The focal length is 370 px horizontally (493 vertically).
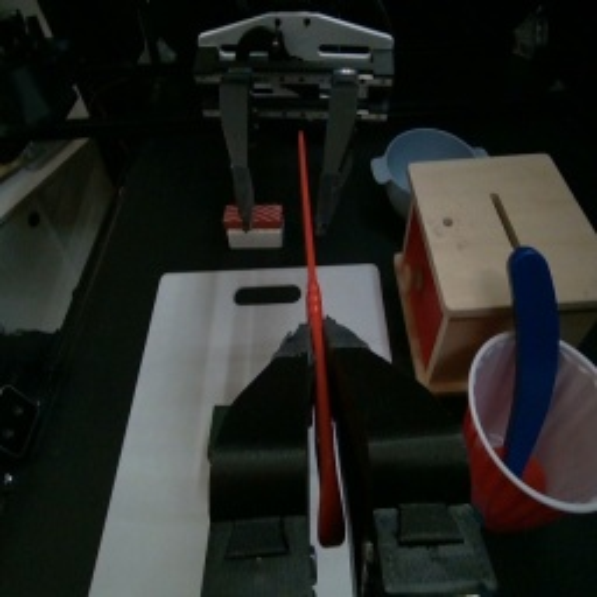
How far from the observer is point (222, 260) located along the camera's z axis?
466mm

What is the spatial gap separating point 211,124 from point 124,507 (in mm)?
459

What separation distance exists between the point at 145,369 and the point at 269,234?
18.7 centimetres

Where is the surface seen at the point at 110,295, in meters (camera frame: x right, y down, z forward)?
(-0.232, -0.004, 0.443)

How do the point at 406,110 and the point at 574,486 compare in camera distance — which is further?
the point at 406,110

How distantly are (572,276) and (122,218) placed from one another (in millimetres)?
525

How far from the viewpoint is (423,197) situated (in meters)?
0.341

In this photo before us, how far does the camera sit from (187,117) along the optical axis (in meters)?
0.612

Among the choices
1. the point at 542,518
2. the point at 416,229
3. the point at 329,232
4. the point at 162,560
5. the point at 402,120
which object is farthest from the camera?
the point at 402,120

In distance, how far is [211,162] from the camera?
570mm

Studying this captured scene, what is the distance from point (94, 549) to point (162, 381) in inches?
4.92

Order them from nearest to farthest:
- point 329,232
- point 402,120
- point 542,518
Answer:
point 542,518 < point 329,232 < point 402,120

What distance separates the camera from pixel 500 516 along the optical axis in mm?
264

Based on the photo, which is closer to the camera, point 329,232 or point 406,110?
point 329,232

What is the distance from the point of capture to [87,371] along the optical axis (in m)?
0.391

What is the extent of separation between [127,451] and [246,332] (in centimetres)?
14.7

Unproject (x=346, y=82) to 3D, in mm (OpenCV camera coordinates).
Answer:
(33, -116, 261)

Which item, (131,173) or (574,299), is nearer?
(574,299)

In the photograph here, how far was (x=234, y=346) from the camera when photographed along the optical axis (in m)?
0.402

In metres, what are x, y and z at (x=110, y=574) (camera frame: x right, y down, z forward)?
(-0.156, 0.169, 0.296)

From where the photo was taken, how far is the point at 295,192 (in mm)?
527

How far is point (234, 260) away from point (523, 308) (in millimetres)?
326

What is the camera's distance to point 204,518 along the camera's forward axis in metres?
0.316
